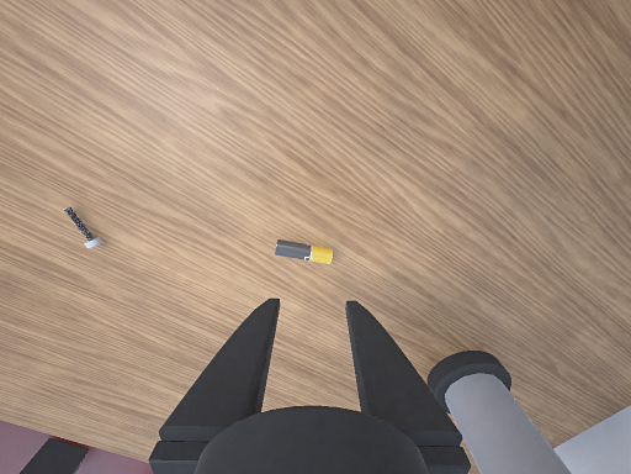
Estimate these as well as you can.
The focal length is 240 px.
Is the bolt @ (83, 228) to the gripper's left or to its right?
left
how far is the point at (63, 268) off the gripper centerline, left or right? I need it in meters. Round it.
0.23 m left
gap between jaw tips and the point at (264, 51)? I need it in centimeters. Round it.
17 cm
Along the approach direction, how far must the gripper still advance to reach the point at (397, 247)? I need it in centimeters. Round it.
8 cm
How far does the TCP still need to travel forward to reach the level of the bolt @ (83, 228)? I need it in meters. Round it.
0.07 m
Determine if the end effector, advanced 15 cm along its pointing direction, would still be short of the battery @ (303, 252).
no
